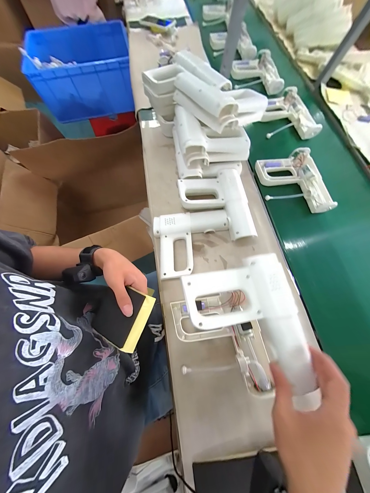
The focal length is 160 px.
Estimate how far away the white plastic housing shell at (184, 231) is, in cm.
43.2
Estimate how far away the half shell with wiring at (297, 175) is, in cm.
49.6
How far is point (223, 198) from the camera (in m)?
0.406
